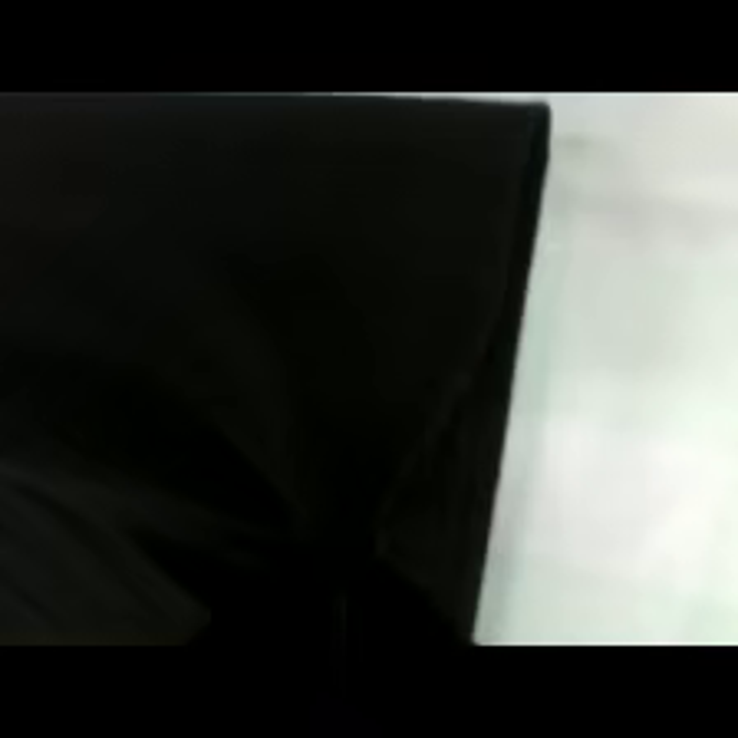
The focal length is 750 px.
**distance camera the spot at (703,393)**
16.4 centimetres or so.

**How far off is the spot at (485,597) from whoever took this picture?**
The depth is 21.8 centimetres.

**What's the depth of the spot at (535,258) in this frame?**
Depth: 16.9 centimetres.

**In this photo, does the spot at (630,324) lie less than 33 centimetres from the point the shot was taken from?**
Yes

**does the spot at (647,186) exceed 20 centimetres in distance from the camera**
No

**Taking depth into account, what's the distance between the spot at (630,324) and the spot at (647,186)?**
Best guess: 3.0 centimetres.

